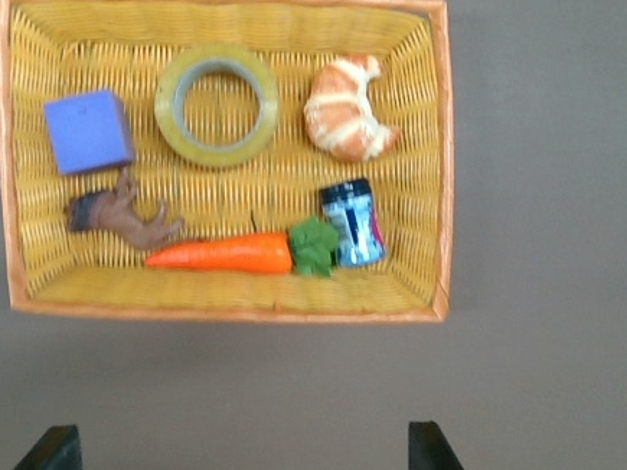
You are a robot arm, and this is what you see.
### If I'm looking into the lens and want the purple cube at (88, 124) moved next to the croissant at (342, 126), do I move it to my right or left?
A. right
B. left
B

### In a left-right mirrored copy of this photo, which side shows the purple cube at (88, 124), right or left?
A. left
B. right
B

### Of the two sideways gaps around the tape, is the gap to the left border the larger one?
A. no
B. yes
A

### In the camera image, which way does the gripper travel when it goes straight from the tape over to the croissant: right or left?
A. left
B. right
B

